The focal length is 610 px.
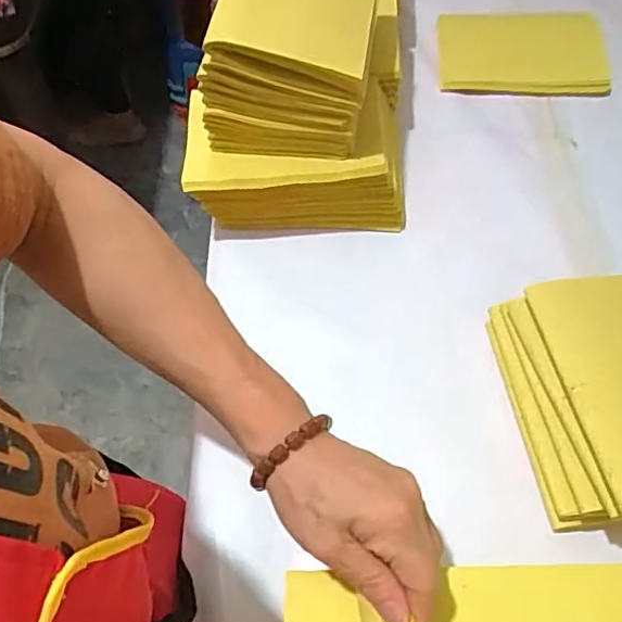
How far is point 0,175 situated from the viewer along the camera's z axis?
270 mm

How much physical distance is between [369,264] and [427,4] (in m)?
0.404

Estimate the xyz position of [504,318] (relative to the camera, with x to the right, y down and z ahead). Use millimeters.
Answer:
(144, 6, 455)

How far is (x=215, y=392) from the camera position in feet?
1.042

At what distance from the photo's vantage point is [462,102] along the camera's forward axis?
625 millimetres

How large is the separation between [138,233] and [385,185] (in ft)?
0.763

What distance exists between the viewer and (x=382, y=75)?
0.546 metres

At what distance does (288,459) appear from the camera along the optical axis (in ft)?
1.001

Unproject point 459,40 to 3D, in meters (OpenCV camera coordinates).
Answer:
(0.155, -0.281, 0.645)

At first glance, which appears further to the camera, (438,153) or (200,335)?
(438,153)

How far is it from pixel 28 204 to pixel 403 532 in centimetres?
23.0

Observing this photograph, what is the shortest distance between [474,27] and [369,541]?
563 mm

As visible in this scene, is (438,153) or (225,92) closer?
(225,92)

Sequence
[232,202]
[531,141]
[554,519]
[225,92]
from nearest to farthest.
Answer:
1. [554,519]
2. [225,92]
3. [232,202]
4. [531,141]

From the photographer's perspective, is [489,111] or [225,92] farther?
[489,111]

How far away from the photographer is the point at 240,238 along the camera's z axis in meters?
0.548

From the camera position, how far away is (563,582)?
0.332 metres

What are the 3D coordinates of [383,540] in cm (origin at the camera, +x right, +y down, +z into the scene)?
(3.4, 10.8, 28.4)

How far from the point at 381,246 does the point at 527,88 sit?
236mm

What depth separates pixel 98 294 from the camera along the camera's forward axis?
1.057 feet

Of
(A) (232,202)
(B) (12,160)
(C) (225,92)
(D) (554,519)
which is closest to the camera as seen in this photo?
(B) (12,160)

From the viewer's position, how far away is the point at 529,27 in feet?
2.078

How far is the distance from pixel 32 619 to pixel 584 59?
650 mm
